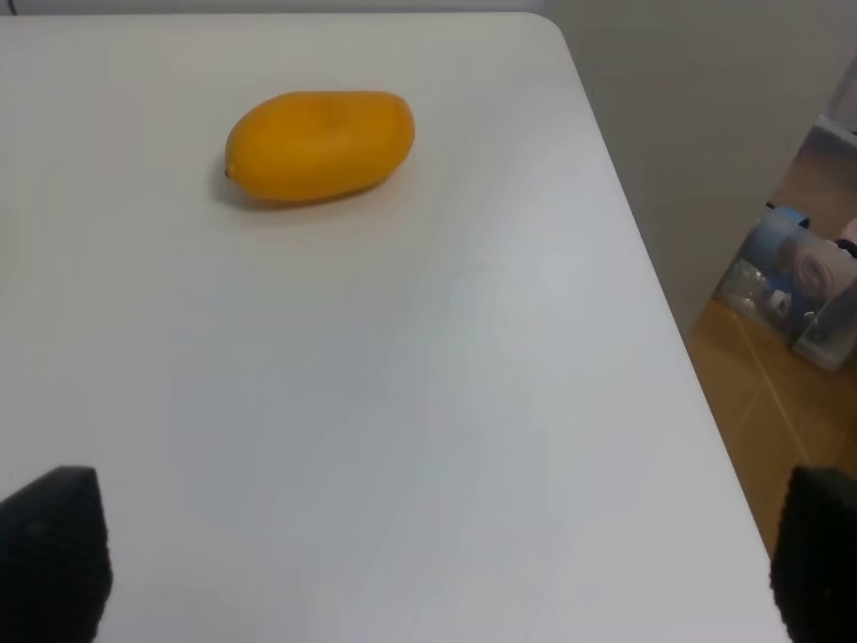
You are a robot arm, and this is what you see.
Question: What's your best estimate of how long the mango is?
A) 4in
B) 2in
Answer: A)

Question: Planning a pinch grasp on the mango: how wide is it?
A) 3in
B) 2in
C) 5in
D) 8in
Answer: A)

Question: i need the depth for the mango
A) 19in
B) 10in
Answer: A)

